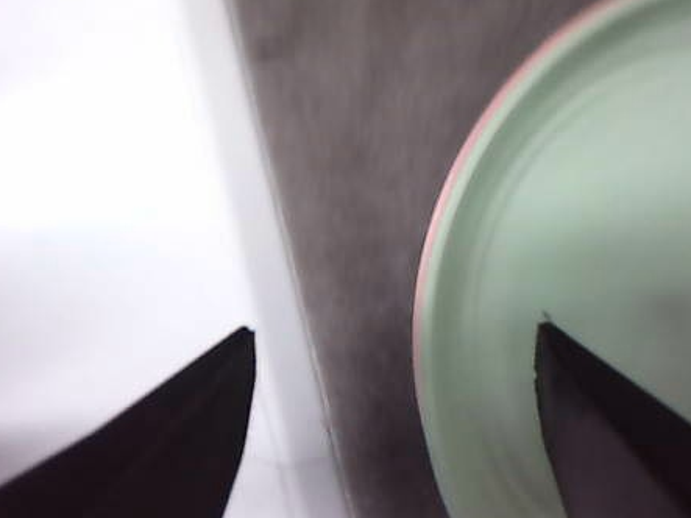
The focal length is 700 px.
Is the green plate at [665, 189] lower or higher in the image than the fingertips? Higher.
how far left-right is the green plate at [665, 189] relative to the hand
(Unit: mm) Right 84 mm.
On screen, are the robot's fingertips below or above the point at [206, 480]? Above.
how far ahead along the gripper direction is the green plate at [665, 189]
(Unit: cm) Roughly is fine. 10 cm.
